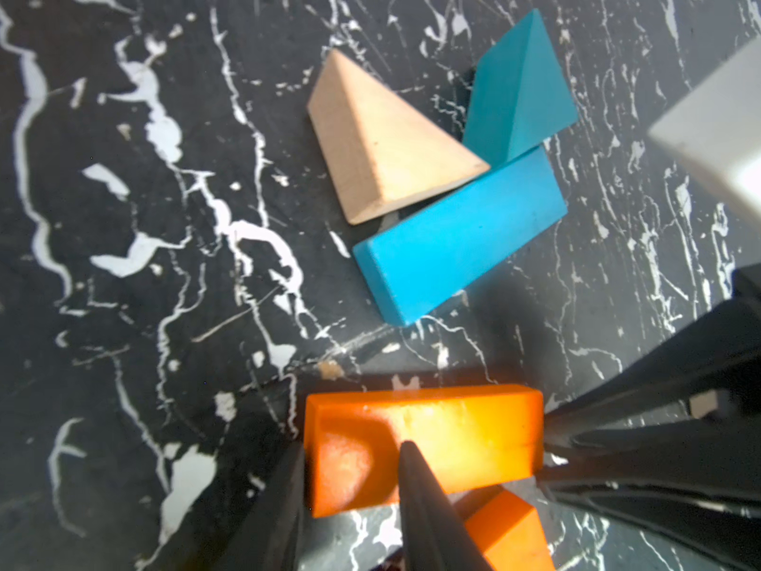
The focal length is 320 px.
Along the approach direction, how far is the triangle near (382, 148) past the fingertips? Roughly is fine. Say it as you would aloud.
Three centimetres.
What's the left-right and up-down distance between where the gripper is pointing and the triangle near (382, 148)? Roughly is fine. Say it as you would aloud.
Right one centimetre and up eight centimetres.
